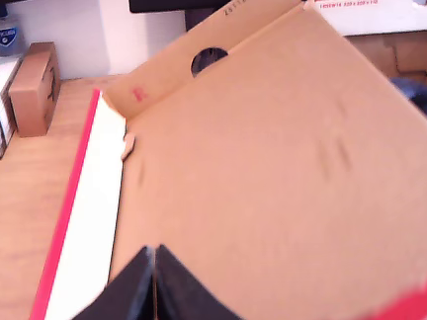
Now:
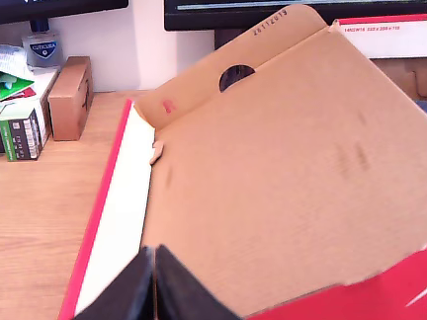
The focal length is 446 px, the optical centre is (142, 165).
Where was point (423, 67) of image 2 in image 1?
[402, 42]
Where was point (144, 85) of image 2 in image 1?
[115, 69]
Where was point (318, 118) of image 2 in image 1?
[296, 107]
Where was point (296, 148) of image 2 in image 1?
[273, 142]
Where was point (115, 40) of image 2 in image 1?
[80, 24]
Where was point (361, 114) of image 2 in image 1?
[341, 102]
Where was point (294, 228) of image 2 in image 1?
[274, 236]
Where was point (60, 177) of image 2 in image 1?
[27, 177]
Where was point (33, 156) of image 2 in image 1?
out of view
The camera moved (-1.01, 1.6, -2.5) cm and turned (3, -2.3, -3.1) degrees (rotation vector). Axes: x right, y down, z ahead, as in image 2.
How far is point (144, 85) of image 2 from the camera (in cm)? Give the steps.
Match in image 1: (115, 69)
Lens distortion: small
Corrected for the turn = (115, 69) rotated by (-3, 2.3, 3.1) degrees = (138, 92)
Shift in y = 92 - 85 = 7 px, too small to triangulate
Depth ≈ 63.5 cm
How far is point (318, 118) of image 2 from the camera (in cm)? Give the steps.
Match in image 1: (296, 107)
Lens distortion: small
Corrected for the turn = (296, 107) rotated by (-3, 2.3, 3.1) degrees = (318, 139)
Shift in y = 139 - 118 = 21 px
Pixels from centre = 139 - 165 = -26 px
Depth = (focal length · move down - pixels from centre · move ahead) / shift = (446 · 1.6 - (-26) · (-2.5)) / 21 = (713.6 - 65) / 21 = 648.6 / 21 = 30.9 cm
